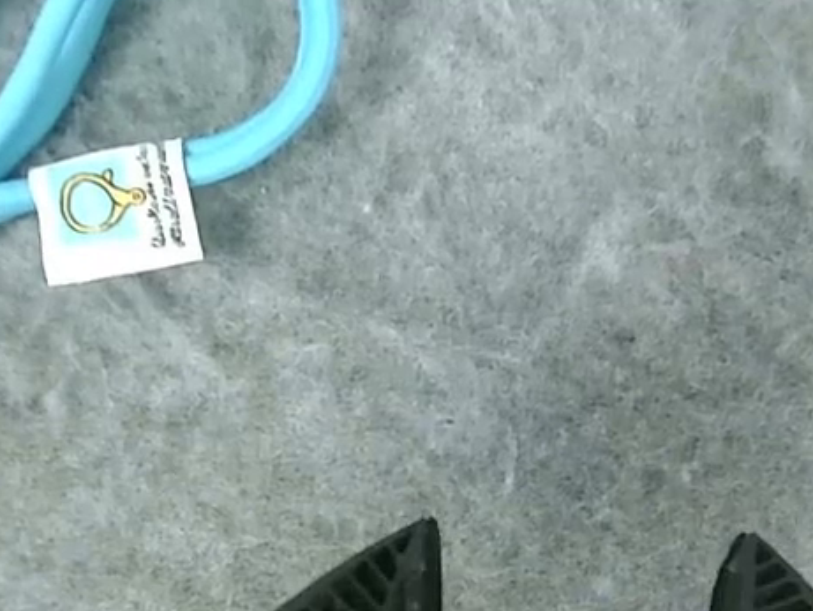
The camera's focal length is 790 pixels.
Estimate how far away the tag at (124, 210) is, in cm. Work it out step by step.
True span: about 3.0 cm
Edges: (42, 226), (191, 198)
Apparent span = sqrt((191 - 42)^2 + (226 - 198)^2) = 152 px
Distance from the camera = focal length * true span / apparent span = 790 * 3.0 / 152 = 15.6 cm
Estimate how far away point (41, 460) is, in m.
0.169
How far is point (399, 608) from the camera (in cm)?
11.4
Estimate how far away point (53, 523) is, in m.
0.170
